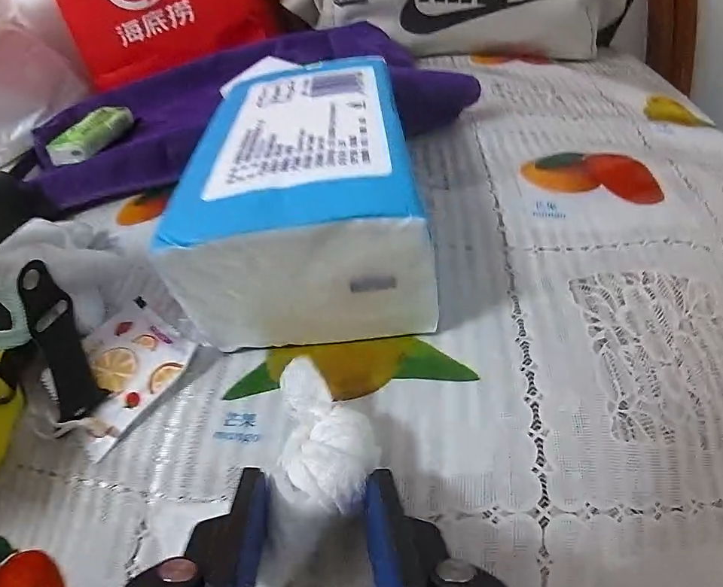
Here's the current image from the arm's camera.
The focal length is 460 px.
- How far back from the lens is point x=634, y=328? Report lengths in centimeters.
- 15.6 centimeters
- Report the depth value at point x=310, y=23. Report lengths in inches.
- 17.5 inches
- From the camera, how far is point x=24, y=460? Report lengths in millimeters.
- 146 millimeters
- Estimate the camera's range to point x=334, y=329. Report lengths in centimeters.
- 16.5 centimeters
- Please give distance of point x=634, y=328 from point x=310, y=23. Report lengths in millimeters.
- 449 millimeters
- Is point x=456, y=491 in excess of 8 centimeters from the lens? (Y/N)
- Y
